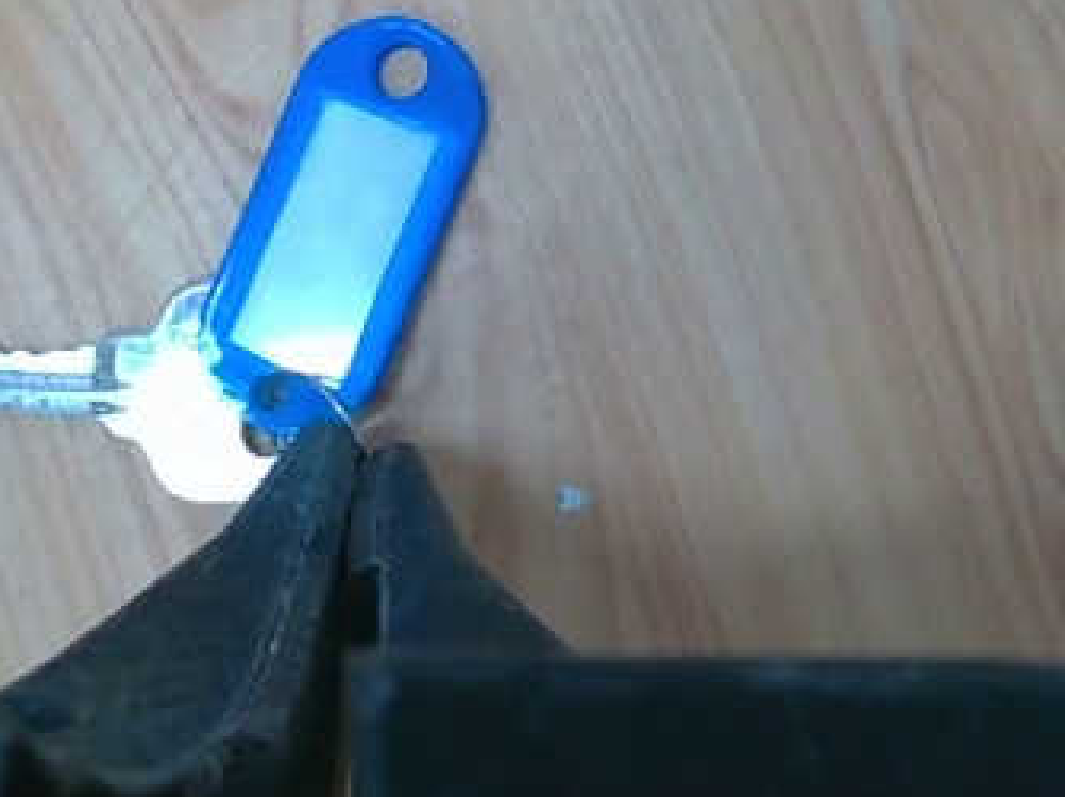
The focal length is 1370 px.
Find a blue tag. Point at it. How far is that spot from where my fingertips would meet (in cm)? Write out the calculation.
Where the fingertips would meet: pixel (358, 458), depth ≈ 14.9 cm
Blue tag: pixel (355, 189), depth ≈ 15.2 cm
Ahead = object depth - fingertip depth = 15.2 - 14.9 = 0.3 cm
Right of the fingertips ≈ 0.0 cm
Down from the fingertips ≈ -2.9 cm
Straight-line distance = √(ahead² + right² + down²) = √(0.3² + 0.0² + (-2.9)²) = 2.9 cm
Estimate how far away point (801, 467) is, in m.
0.145
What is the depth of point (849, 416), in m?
0.145
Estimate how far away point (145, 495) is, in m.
0.161
